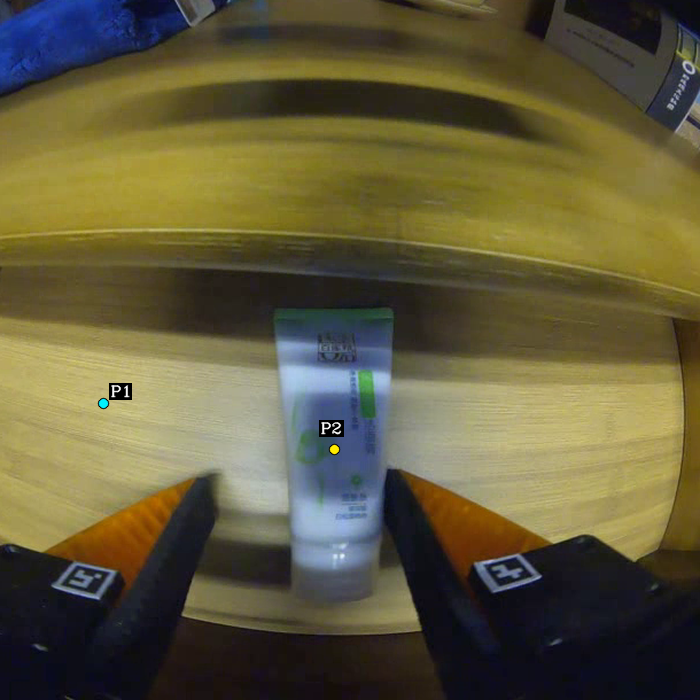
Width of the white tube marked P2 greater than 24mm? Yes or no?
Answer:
yes
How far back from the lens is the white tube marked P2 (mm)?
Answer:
137
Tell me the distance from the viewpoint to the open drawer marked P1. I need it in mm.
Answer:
165
